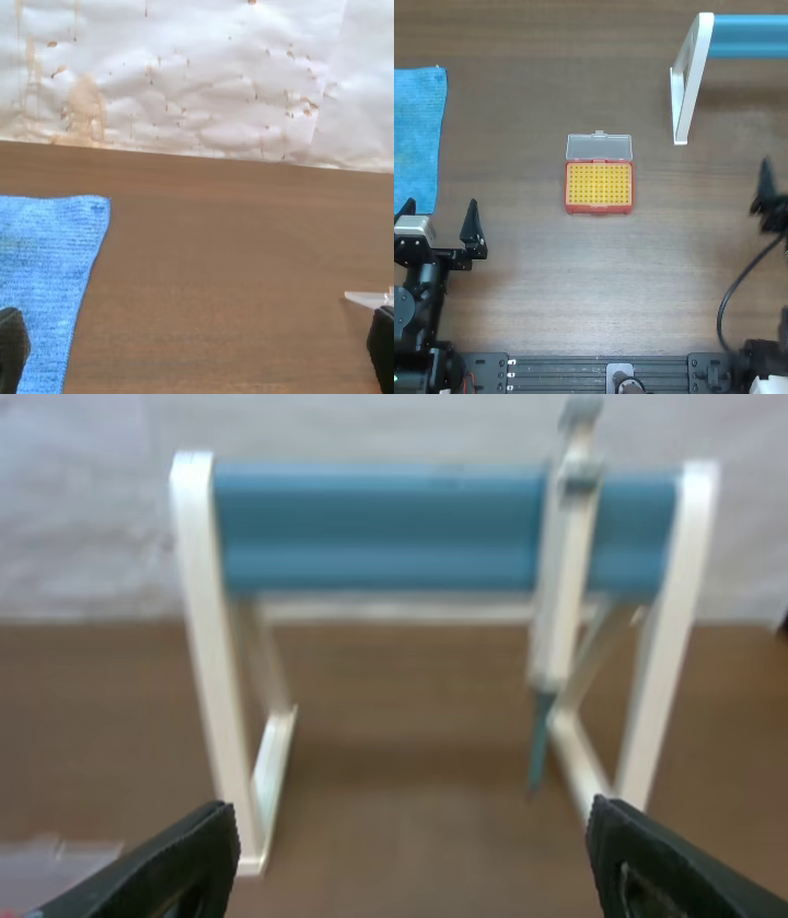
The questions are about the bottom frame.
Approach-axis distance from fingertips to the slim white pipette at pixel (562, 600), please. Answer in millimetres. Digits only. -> 177
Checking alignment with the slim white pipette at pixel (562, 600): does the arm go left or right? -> right
